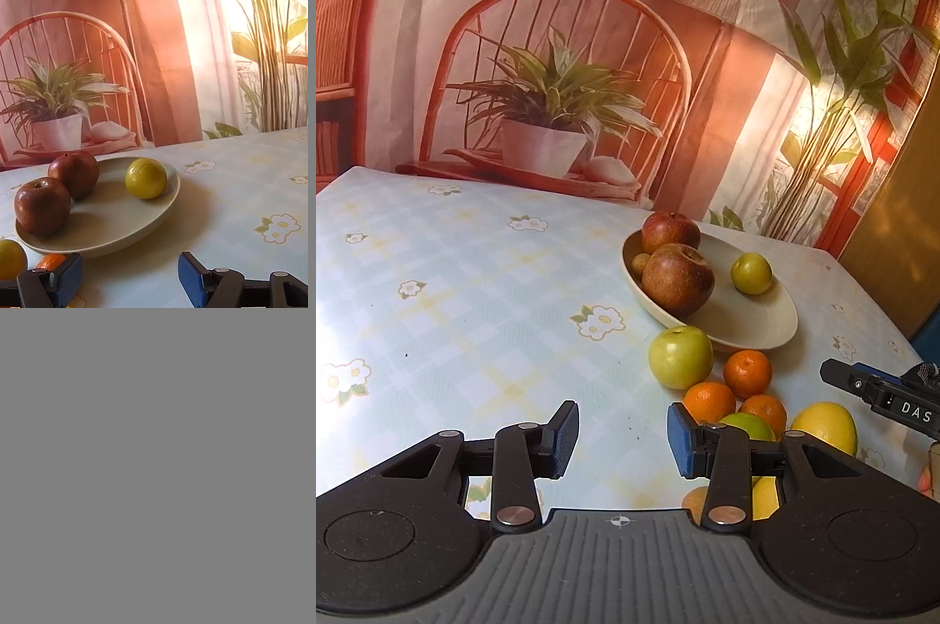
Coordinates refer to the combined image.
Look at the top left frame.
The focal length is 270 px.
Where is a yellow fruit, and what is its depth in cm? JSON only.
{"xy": [146, 178], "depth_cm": 29.5}
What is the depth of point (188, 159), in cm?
40.4
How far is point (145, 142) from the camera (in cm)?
60.4
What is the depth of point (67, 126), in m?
0.610
